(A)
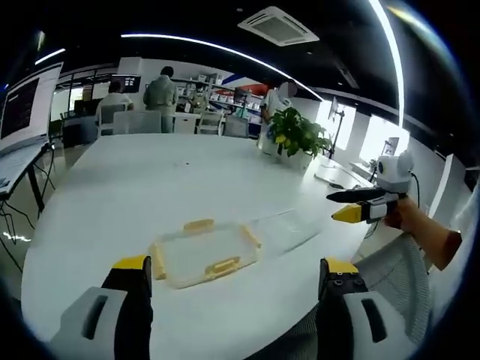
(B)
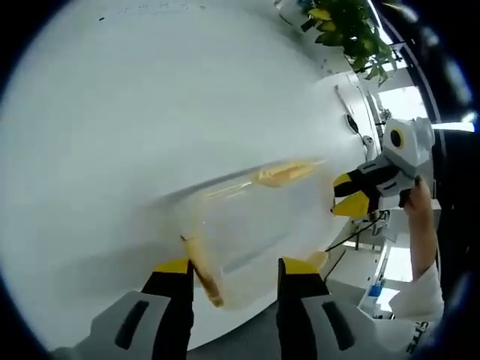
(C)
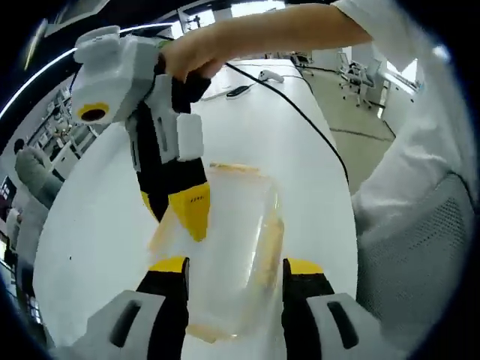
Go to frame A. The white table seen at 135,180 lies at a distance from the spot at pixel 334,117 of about 242.2 centimetres.
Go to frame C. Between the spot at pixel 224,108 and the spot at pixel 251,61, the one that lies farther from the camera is the spot at pixel 251,61.
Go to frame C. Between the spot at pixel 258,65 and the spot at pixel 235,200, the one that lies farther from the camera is the spot at pixel 258,65.
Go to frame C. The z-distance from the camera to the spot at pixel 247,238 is 20.8 centimetres.
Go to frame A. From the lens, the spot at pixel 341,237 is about 36.7 centimetres away.
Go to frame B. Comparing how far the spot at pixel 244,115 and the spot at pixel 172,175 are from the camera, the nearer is the spot at pixel 172,175.
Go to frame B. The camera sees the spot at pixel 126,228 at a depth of 12.5 centimetres.
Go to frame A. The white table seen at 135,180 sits 40.9 centimetres from the camera.
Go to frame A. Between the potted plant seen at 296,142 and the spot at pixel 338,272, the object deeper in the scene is the potted plant seen at 296,142.
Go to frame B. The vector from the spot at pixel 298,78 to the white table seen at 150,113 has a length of 32.4 centimetres.
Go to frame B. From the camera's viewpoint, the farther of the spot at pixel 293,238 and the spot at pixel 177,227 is the spot at pixel 293,238.
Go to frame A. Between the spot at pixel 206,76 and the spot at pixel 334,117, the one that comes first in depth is the spot at pixel 334,117.
